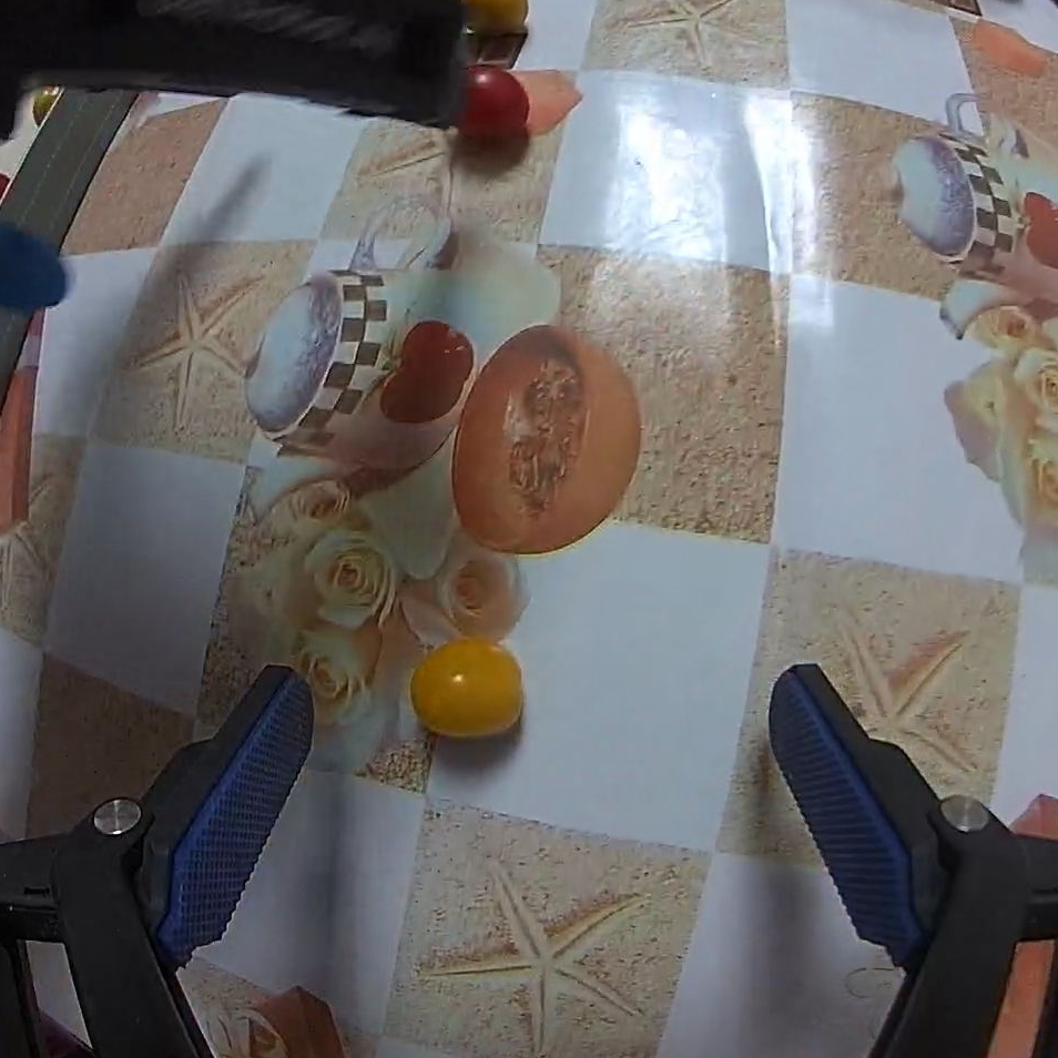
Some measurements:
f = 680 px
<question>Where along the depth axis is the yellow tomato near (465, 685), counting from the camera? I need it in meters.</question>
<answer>0.125 m</answer>
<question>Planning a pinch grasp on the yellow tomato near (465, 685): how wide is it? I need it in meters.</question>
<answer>0.022 m</answer>
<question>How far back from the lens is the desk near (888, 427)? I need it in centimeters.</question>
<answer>14.0 cm</answer>
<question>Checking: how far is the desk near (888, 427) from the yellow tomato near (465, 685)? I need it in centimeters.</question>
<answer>10.8 cm</answer>
